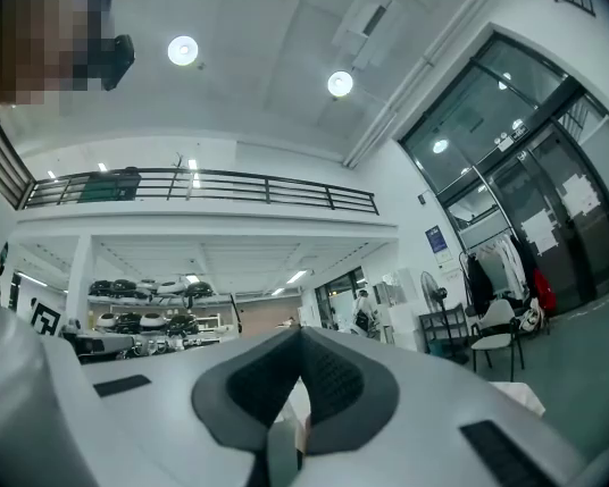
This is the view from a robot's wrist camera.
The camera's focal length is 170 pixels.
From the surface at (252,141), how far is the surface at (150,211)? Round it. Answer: approximately 10 ft
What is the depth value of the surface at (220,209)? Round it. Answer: approximately 8 ft
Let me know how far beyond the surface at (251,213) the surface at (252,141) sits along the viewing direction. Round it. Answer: approximately 4 ft
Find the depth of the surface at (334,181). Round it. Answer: approximately 14 ft
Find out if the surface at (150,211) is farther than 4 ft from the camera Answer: yep
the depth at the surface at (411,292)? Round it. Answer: approximately 11 ft
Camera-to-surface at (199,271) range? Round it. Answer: approximately 13 ft
